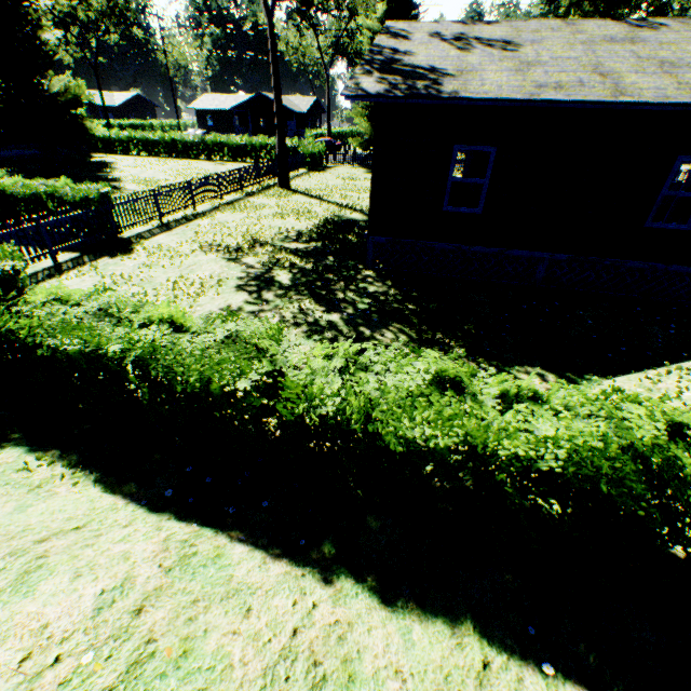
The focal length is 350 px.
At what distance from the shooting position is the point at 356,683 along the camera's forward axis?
8.80 ft

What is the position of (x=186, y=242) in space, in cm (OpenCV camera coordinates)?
(-589, -381, 1278)

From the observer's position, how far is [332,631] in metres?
2.94

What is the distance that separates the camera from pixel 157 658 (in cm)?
243

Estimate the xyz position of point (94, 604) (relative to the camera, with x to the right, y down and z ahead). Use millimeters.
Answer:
(-1943, 2001, 2674)

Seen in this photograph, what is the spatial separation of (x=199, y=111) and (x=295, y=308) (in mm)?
69825

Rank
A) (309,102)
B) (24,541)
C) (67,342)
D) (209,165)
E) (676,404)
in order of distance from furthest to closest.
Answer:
(309,102)
(209,165)
(676,404)
(67,342)
(24,541)

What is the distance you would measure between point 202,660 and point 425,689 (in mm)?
1798

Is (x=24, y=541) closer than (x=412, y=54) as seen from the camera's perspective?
Yes

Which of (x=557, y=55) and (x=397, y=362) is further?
(x=557, y=55)

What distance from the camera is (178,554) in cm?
335

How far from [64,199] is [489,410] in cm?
1482

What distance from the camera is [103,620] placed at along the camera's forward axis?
2602 millimetres

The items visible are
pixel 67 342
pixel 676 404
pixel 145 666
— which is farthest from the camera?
pixel 676 404

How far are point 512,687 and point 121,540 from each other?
3725 millimetres

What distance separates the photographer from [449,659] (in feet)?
9.91

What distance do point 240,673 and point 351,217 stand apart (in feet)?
54.7

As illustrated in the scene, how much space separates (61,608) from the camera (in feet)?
8.46

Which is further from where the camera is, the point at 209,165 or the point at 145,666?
the point at 209,165

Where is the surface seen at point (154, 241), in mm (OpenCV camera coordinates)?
(-7067, -3864, 12812)

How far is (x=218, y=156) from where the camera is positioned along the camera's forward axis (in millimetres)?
34562

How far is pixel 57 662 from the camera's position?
231 centimetres

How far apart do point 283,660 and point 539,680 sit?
2.22 metres
